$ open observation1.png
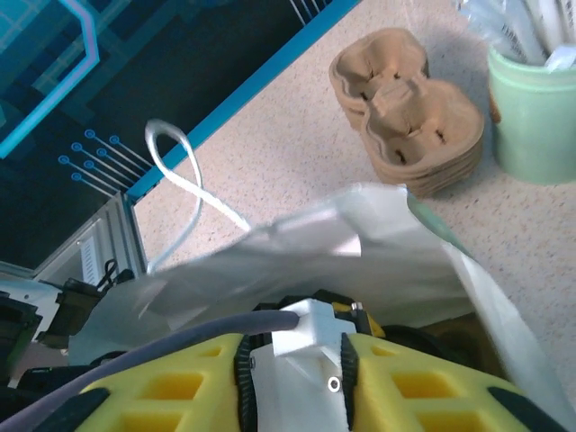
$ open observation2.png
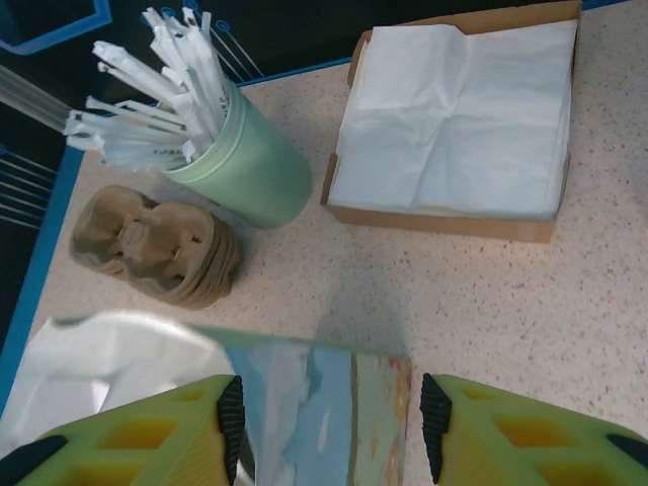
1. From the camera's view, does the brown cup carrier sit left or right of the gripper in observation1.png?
Right
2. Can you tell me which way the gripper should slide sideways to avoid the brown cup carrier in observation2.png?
Right
